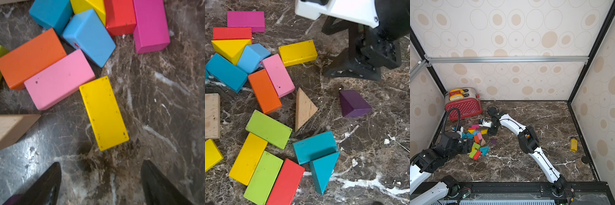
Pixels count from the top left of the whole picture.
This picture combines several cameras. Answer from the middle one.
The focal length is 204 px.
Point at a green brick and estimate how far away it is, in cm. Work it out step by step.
Position in the image: (262, 179)
Edges: (253, 174), (274, 183)
Size in the image = √((274 - 253)² + (183 - 174)²) = 23 px
Real size ≈ 3.0 cm
Distance = focal length · real size / size in the image = 204 · 3.0 / 23 = 26.6 cm
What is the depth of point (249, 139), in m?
0.280
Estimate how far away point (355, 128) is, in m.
0.319
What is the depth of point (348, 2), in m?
0.209
